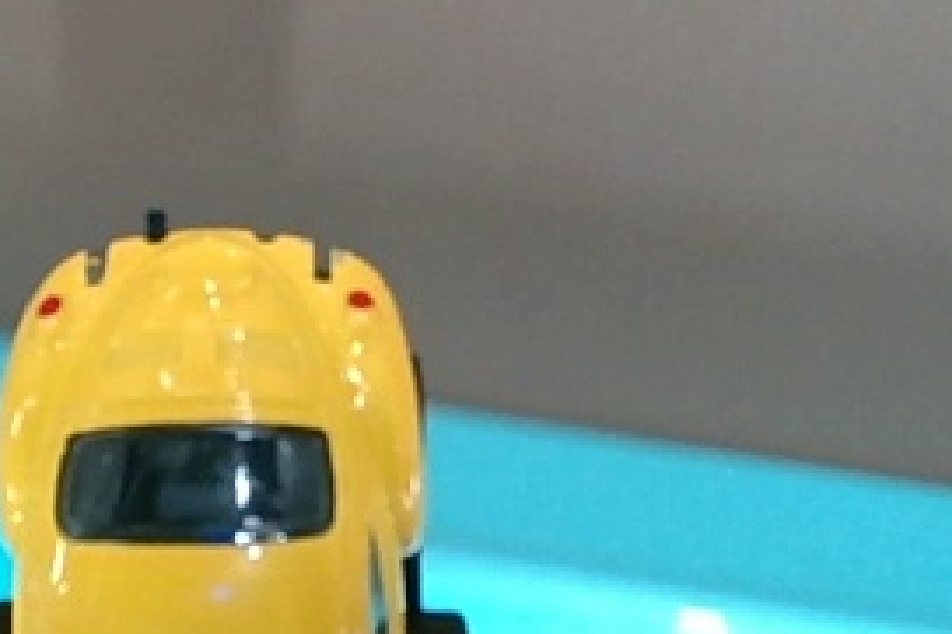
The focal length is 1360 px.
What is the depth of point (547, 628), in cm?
31.8
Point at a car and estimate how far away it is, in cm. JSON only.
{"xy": [211, 408], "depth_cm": 13.0}
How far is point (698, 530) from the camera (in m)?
0.254
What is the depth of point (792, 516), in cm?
26.9
